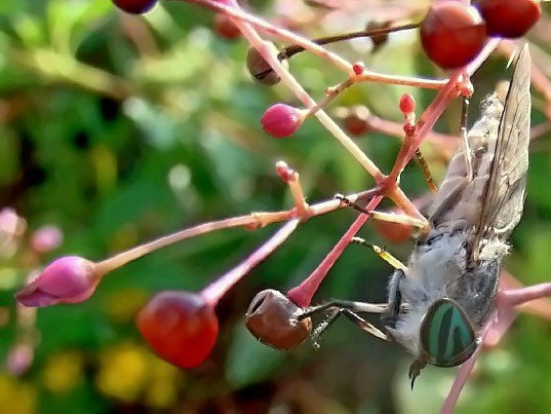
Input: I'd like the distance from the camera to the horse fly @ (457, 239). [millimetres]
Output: 78
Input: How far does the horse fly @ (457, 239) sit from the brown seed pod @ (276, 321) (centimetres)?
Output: 1
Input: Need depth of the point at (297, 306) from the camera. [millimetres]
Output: 75
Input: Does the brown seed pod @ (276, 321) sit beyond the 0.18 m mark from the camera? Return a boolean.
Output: false
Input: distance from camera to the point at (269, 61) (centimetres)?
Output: 8
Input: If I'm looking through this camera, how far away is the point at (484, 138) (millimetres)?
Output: 81
